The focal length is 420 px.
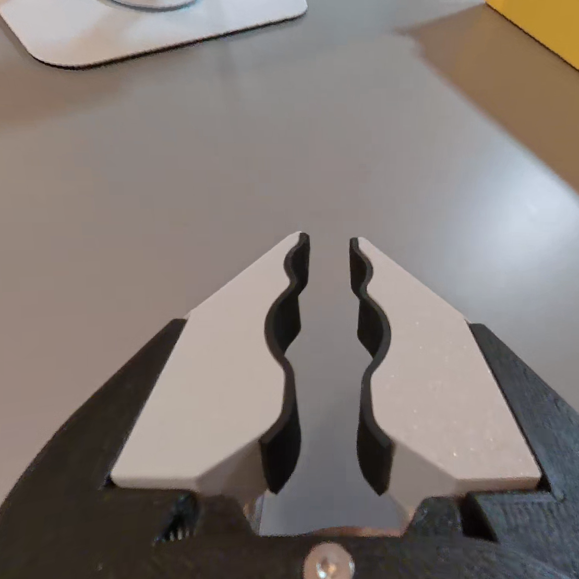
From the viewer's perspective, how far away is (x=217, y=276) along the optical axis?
217 millimetres

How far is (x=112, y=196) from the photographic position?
24.1 cm

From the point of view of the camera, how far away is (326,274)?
221mm

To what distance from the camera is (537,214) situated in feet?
0.831

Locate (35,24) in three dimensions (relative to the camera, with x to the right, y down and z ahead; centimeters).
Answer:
(-17.7, -18.8, 31.8)

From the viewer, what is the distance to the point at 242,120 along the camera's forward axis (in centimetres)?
28.3

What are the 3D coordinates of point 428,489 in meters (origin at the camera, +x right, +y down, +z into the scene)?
(0.023, 0.032, 0.066)

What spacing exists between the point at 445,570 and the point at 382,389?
3.3cm

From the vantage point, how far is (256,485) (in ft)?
0.234

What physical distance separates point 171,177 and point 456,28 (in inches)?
12.40

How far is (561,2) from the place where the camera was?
344 mm

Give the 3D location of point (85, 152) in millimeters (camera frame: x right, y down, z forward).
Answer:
(-116, -80, 257)

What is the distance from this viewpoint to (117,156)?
0.258 meters

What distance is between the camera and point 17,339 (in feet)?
0.638

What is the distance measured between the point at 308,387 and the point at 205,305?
0.098 meters
